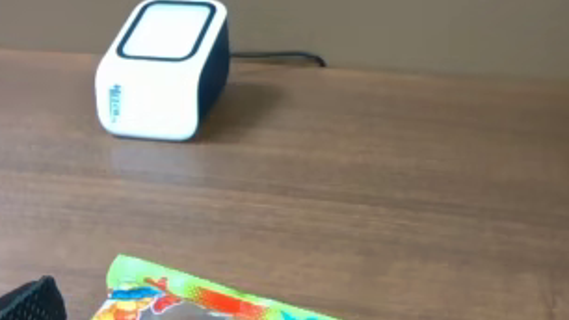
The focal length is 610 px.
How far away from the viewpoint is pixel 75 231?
1.391 ft

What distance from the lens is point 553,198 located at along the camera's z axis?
1.380ft

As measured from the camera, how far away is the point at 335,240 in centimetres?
39.8

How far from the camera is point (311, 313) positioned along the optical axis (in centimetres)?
32.2

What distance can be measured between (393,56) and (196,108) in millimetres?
226

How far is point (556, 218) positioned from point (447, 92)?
201mm

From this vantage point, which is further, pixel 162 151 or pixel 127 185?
pixel 162 151

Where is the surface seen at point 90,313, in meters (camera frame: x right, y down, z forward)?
(-0.107, 0.084, 0.362)

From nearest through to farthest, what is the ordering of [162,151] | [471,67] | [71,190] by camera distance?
[71,190], [162,151], [471,67]

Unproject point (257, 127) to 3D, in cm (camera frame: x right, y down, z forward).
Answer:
(-2.2, -2.9, 53.1)

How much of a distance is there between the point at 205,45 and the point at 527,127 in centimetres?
28.5

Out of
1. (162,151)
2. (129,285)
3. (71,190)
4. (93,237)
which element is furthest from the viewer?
(162,151)

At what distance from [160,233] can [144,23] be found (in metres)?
0.213

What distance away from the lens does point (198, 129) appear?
534mm

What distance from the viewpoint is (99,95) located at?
0.512m

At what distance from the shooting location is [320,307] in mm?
351

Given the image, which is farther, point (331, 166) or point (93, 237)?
point (331, 166)

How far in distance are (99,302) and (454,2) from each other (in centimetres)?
40.7

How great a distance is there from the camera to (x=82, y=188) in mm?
466

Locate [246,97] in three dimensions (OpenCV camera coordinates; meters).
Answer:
(-0.035, -0.060, 0.577)

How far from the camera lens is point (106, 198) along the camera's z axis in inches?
17.92

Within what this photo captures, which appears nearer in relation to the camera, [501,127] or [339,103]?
[501,127]

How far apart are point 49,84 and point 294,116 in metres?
0.258
